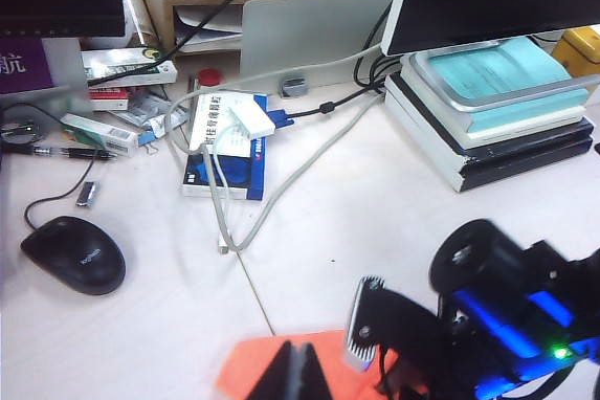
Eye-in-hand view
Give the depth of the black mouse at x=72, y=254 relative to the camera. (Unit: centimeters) 46.8 centimeters.
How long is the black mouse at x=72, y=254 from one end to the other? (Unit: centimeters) 10.6 centimeters.
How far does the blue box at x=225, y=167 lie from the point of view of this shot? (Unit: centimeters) 60.2 centimeters.
